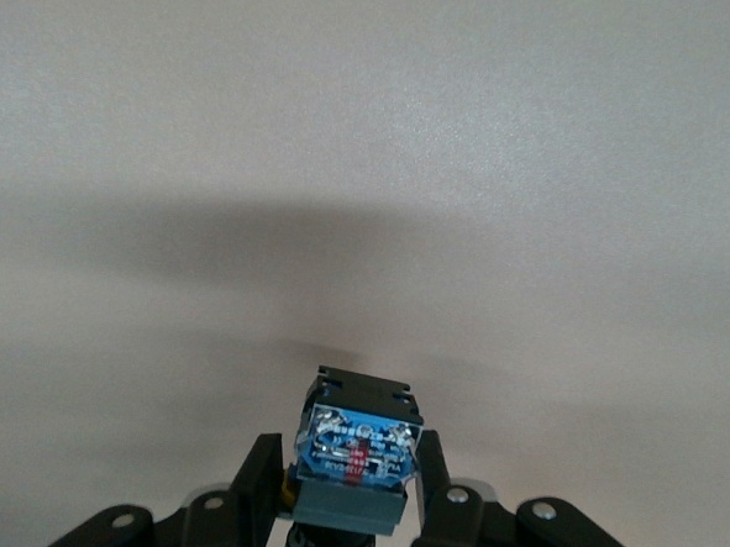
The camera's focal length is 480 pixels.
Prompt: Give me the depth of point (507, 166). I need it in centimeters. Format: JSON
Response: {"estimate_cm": 18.7}

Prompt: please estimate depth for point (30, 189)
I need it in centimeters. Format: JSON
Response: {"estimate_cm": 19.1}

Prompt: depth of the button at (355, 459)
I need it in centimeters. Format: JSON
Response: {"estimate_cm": 13.6}

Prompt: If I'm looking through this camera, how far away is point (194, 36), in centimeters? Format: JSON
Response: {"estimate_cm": 18.1}

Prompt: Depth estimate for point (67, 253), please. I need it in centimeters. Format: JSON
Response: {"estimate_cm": 19.5}

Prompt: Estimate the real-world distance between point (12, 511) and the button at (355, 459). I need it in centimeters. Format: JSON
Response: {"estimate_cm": 18.1}

